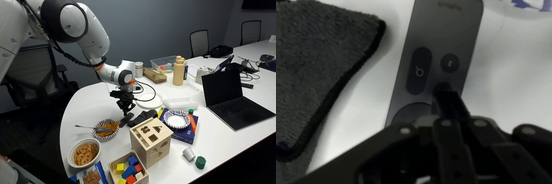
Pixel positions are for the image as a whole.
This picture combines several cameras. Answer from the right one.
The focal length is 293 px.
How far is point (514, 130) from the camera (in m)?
0.12
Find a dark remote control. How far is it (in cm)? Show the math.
Pixel: (445, 24)
Opposite edges: (402, 51), (469, 68)
Size in pixels = √((469 − 402)² + (68 − 51)²) = 69 px
Actual size ≈ 4.7 cm
Depth = focal length × actual size / size in pixels = 293 × 4.7 / 69 = 20.0 cm
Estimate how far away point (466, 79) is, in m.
0.20
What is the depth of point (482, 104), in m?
0.21
